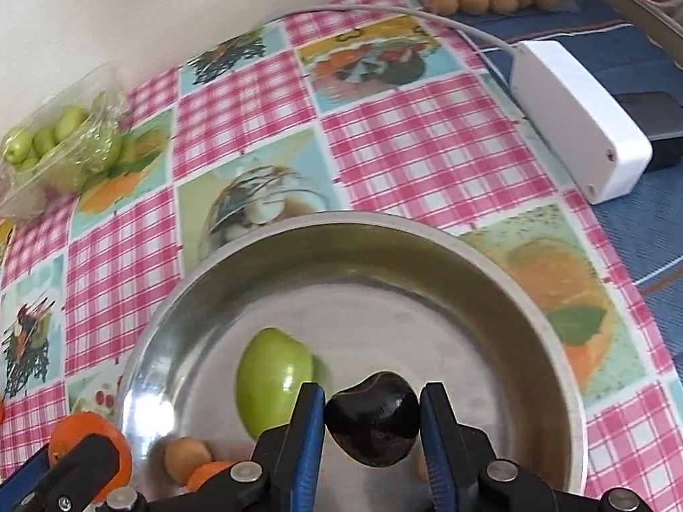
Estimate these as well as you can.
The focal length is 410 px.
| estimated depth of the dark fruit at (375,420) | 11 cm |
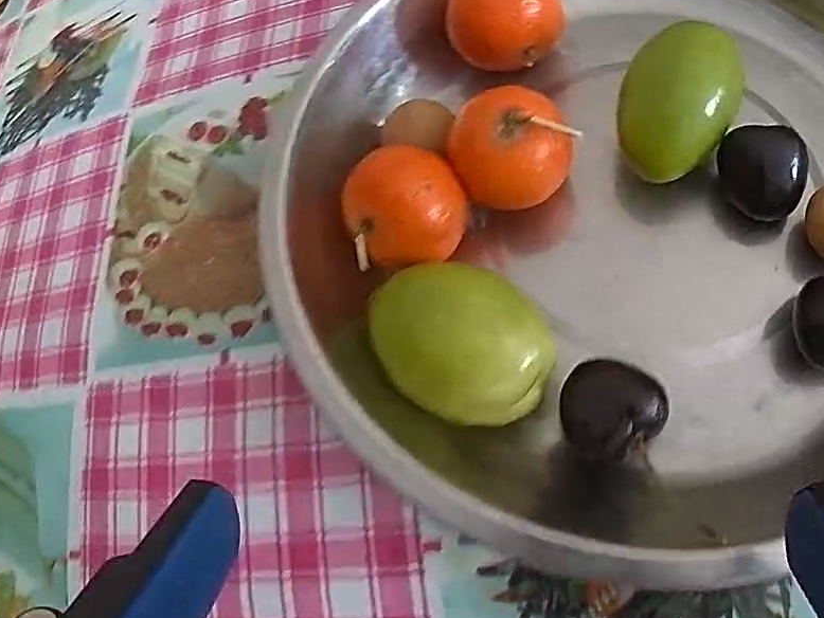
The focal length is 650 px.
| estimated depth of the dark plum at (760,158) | 18 cm |
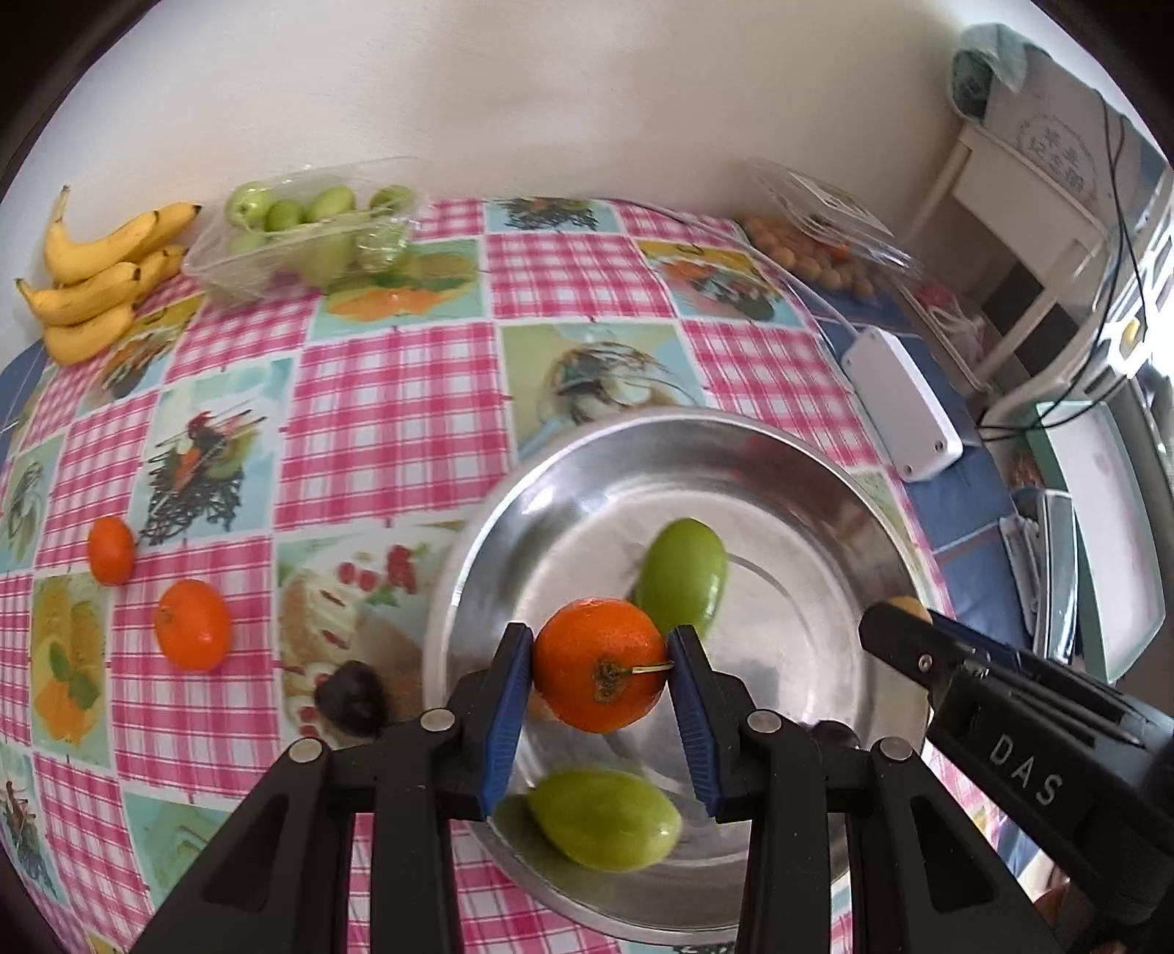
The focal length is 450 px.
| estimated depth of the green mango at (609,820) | 13 cm |
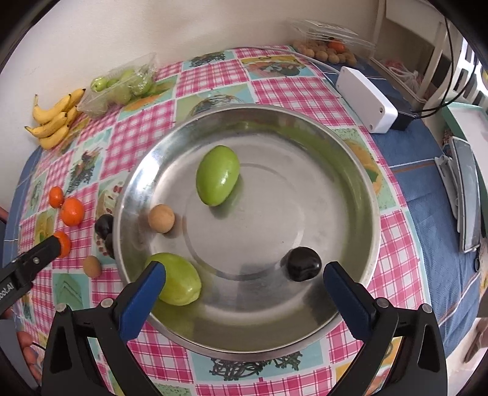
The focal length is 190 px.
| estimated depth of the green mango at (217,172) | 15 cm |
